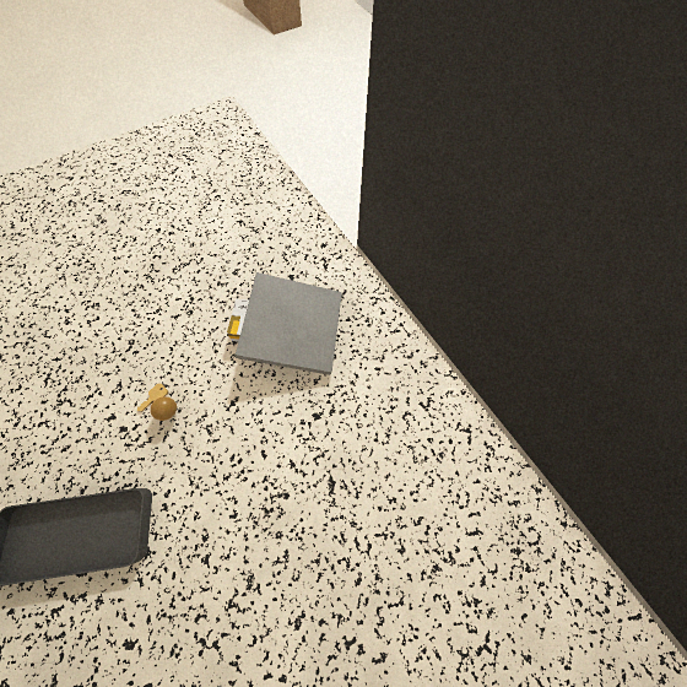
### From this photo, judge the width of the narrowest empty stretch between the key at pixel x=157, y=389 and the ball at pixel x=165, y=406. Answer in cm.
0.8

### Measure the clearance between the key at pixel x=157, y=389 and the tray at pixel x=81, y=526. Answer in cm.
9.0

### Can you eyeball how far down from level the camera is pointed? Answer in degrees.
67

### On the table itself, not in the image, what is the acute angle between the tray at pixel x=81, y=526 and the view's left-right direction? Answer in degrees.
8

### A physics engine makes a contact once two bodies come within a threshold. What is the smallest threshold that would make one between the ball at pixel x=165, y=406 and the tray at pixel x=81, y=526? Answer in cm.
7.5

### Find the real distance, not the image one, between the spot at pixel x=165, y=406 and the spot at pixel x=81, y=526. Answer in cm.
15.0

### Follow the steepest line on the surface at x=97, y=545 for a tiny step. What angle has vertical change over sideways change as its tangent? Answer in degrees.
0

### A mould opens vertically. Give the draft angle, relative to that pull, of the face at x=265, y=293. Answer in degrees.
75

